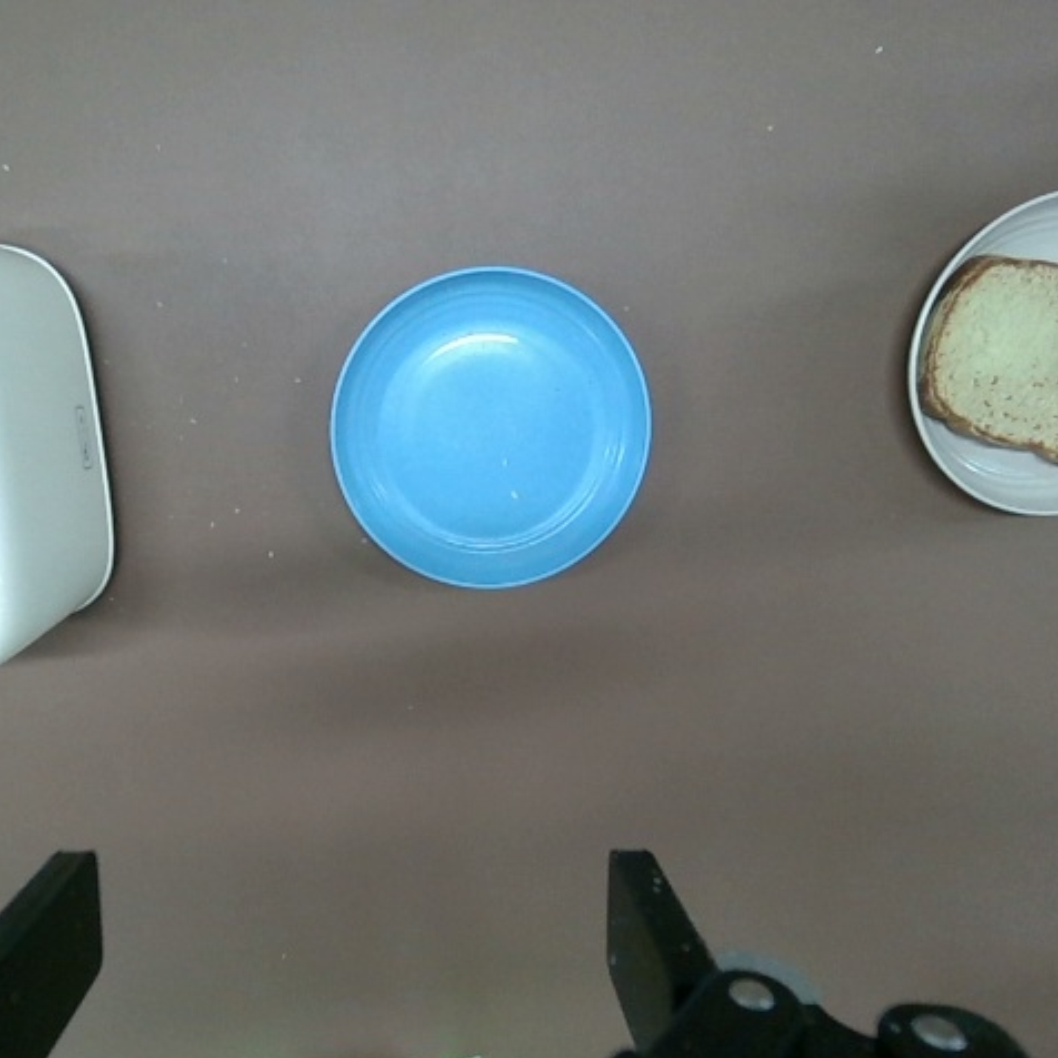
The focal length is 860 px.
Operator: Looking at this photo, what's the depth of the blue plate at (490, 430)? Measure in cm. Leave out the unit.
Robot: 54.8
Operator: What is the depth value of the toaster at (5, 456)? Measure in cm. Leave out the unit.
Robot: 41.2
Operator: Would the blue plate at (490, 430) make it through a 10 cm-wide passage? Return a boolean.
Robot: False
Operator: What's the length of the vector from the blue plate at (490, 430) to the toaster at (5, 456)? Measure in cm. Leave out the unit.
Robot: 28.2
